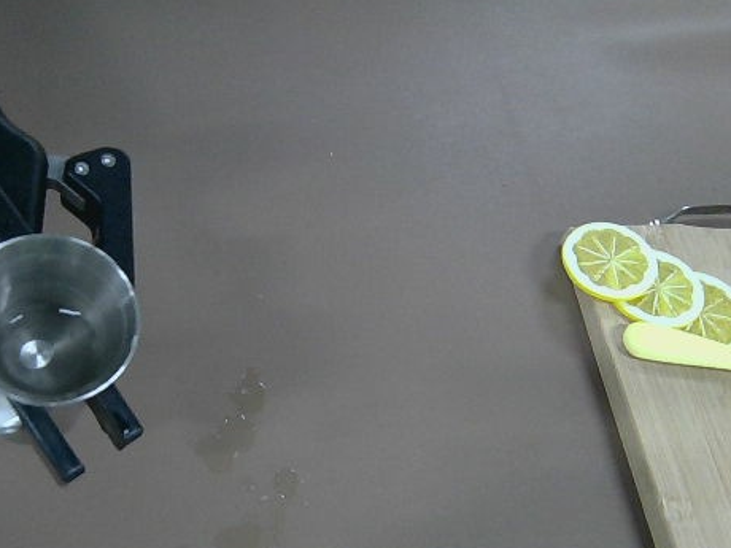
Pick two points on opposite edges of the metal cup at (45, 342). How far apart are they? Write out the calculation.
Actual size ≈ 4.8 cm
Edge pixels: (45, 235), (45, 405)
Apparent size = 405 - 235 = 170 px
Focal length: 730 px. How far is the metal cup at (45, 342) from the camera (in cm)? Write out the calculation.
Depth = focal length × actual size / apparent size = 730 × 4.8 / 170 = 20.6 cm
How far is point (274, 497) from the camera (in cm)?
38.6
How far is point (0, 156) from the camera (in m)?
0.248
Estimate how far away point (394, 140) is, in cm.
51.3
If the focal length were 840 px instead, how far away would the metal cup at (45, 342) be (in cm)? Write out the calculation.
Depth = focal length × actual size / apparent size = 840 × 4.8 / 170 = 23.7 cm
